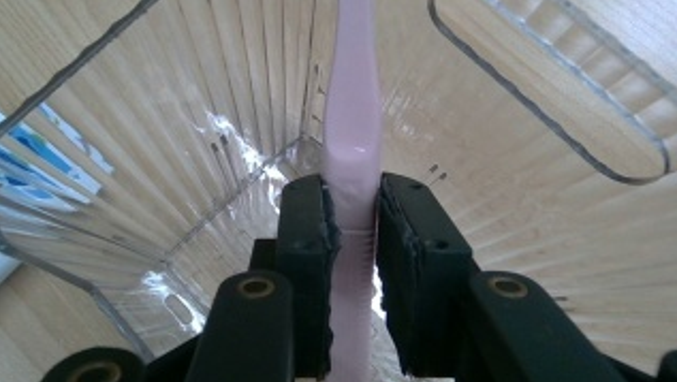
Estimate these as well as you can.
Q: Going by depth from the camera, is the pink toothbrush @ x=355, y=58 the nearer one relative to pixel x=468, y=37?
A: Yes
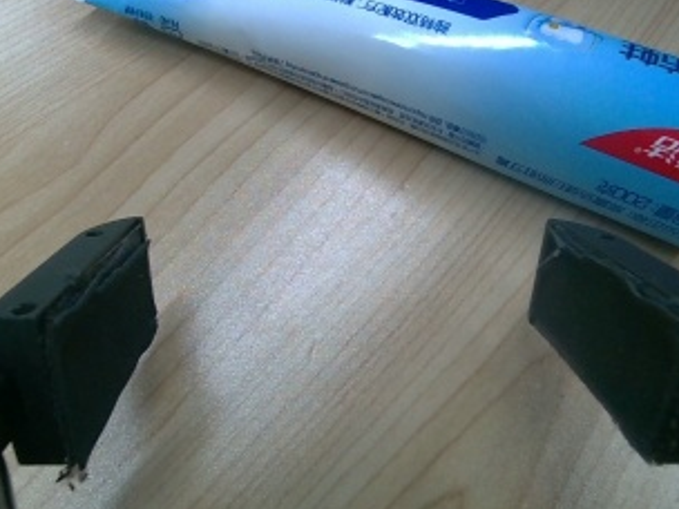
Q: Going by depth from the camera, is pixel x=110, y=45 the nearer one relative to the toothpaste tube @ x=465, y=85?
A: No
